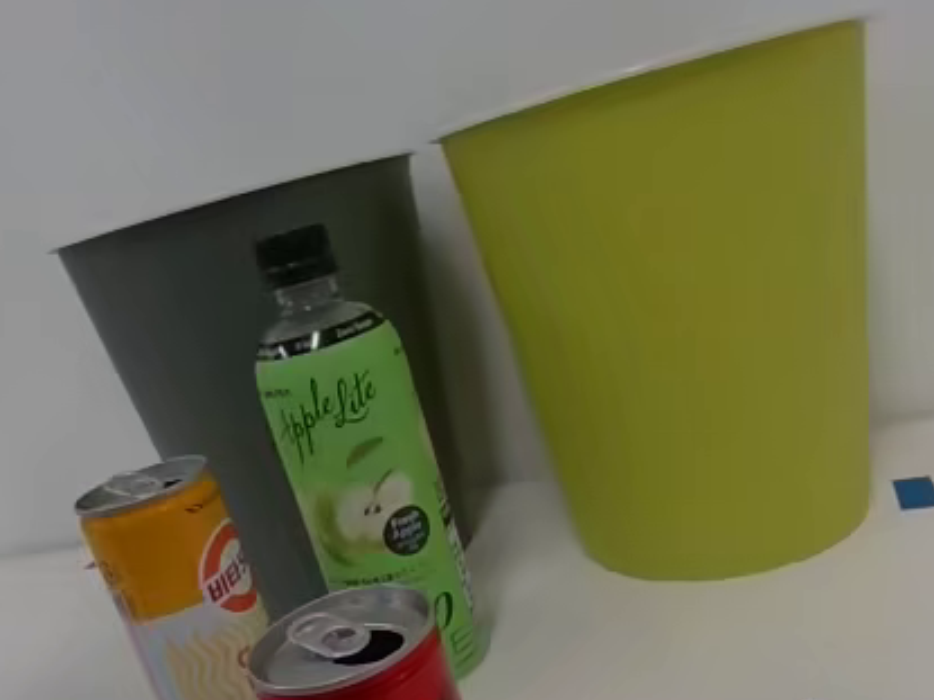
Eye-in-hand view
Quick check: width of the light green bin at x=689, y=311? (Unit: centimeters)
16.4 centimeters
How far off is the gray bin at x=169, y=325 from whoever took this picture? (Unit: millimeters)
421 millimeters
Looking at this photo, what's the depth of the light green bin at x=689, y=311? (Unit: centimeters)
36.9 centimeters
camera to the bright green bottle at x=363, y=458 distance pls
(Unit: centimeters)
35.7 centimeters
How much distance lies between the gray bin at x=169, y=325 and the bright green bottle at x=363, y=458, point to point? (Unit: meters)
0.136 meters
